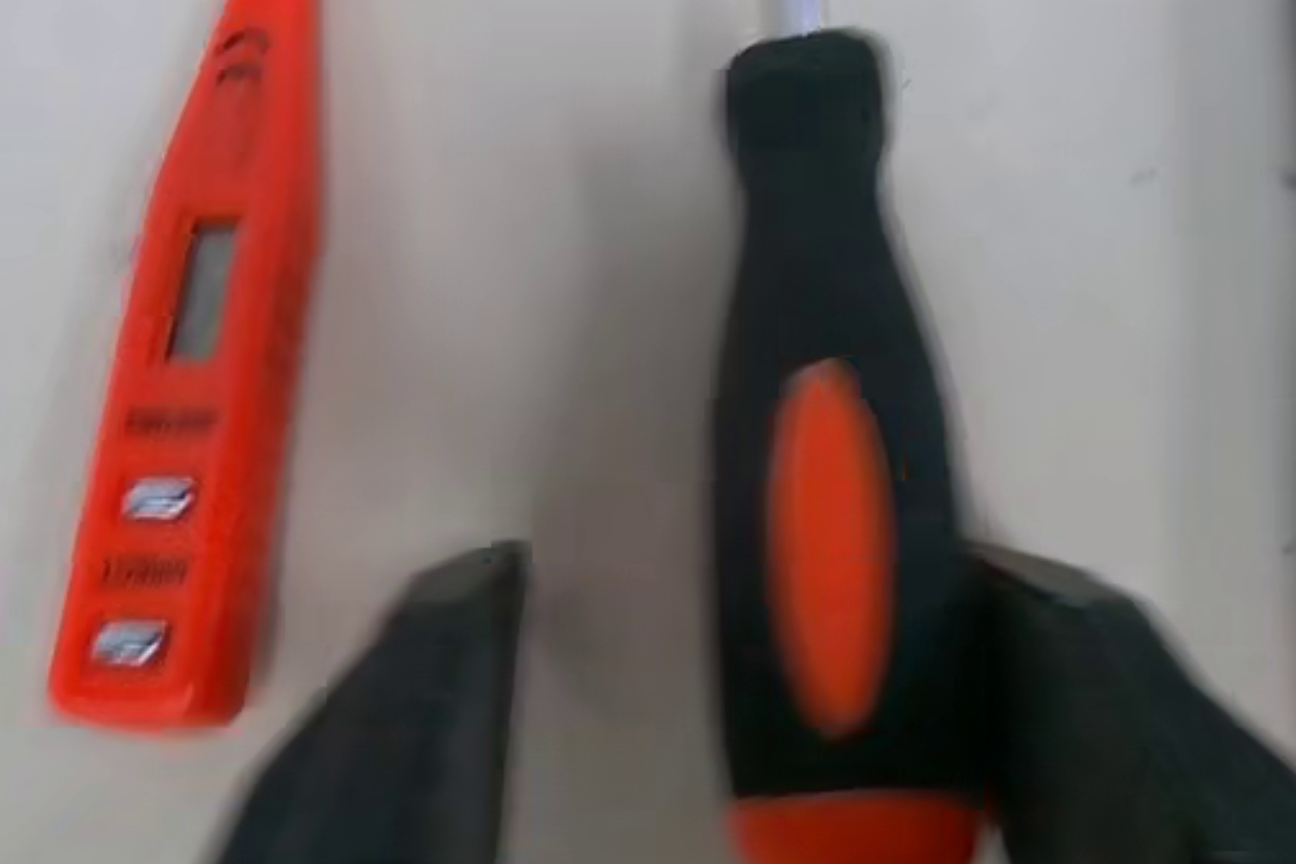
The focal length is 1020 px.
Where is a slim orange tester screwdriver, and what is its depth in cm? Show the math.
Location: (189, 371)
Endpoints: (127, 300), (303, 335)
Apparent size = sqrt((303 - 127)^2 + (335 - 300)^2) = 179 px
Physical size ≈ 1.9 cm
Distance from the camera = focal length * physical size / apparent size = 1020 * 1.9 / 179 = 10.8 cm
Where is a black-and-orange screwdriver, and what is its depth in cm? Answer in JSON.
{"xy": [831, 577], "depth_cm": 8.5}
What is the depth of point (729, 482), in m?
0.094
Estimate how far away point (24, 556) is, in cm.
11.0
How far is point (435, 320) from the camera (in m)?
0.114
